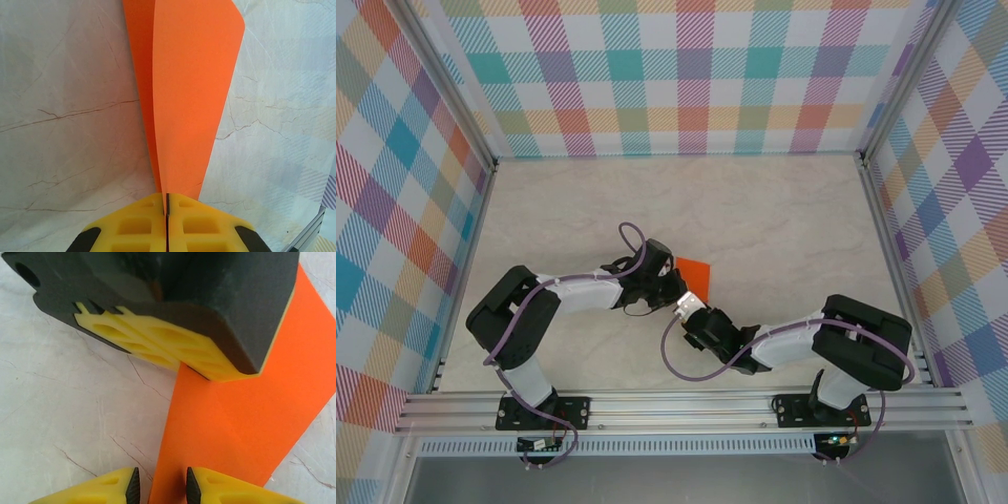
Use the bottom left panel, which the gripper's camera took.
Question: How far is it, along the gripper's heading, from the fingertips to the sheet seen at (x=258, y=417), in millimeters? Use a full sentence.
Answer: The sheet seen at (x=258, y=417) lies ahead of the gripper tips, along the gripper axis, by 40 millimeters.

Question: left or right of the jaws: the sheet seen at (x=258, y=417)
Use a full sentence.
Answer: Horizontally, the sheet seen at (x=258, y=417) is offset from the gripper to the right.

